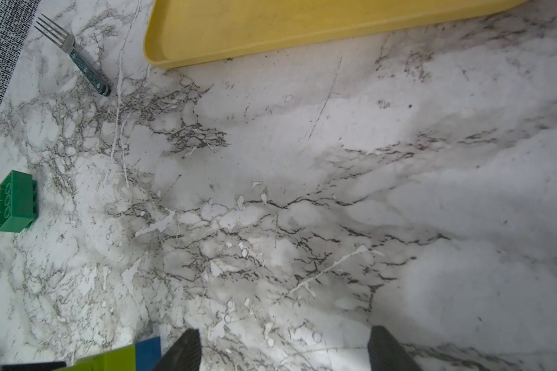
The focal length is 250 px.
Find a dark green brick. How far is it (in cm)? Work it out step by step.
Location: (17, 201)
Opposite edges: (17, 232), (19, 171)
Size in the image = √((19 - 17)² + (232 - 171)²) = 61 px
Real size ≈ 7.1 cm
Distance from the camera = focal length × real size / size in the image = 250 × 7.1 / 61 = 29.1 cm
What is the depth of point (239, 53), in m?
0.201
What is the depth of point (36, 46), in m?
0.432
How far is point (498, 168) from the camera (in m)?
0.116
